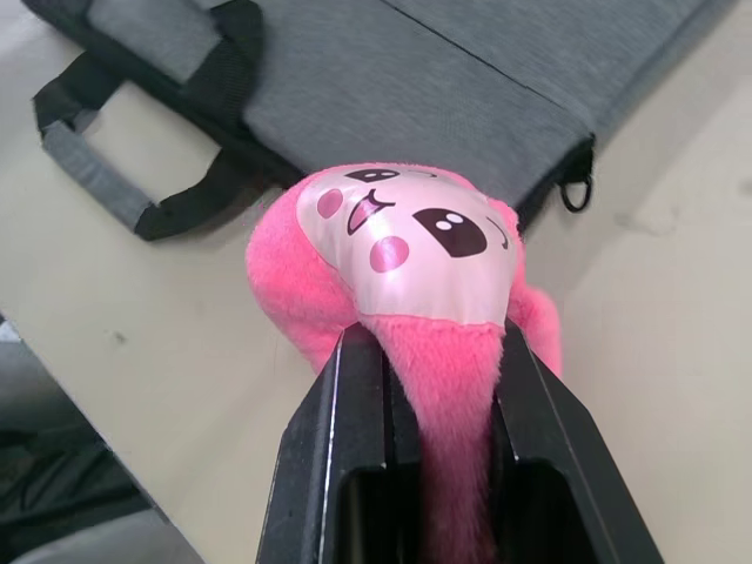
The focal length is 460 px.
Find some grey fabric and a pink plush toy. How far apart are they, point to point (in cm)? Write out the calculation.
Grey fabric: pixel (361, 85), depth ≈ 18.3 cm
Pink plush toy: pixel (397, 249), depth ≈ 6.7 cm
Gap in the image plane ≈ 7.3 cm
Depth gap = 18.3 - 6.7 = 11.6 cm
Straight-line distance = √(gap in the image plane² + depth gap²) = √(7.3² + 11.6²) = 13.7 cm
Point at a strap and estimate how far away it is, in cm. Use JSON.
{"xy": [66, 105], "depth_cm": 25.1}
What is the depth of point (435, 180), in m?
0.091
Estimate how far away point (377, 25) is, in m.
0.197
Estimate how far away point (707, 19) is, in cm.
19.0
